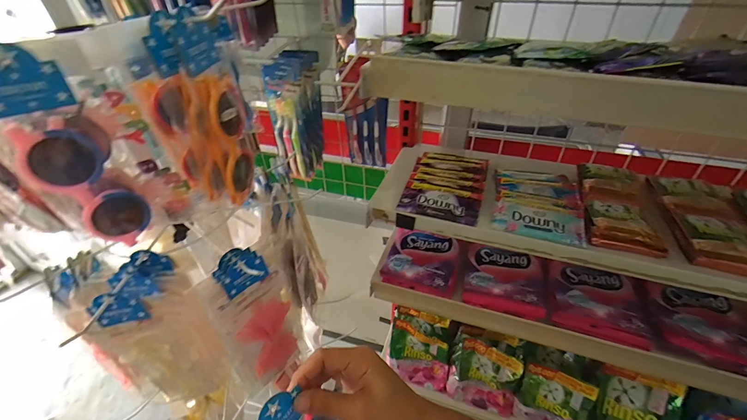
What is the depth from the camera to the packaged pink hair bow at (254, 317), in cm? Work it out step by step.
Opposite edges: (223, 254), (280, 375)
True size across the line of sight ≈ 16.6 cm
Apparent size = √((280 − 223)² + (375 − 254)²) = 134 px
Focal length ≈ 330 px
Depth = focal length × true size / apparent size = 330 × 16.6 / 134 = 40.9 cm
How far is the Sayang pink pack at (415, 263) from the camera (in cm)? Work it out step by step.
Opposite edges: (387, 254), (458, 271)
True size across the line of sight ≈ 12.8 cm
Apparent size = √((458 − 387)² + (271 − 254)²) = 73 px
Depth = focal length × true size / apparent size = 330 × 12.8 / 73 = 57.9 cm
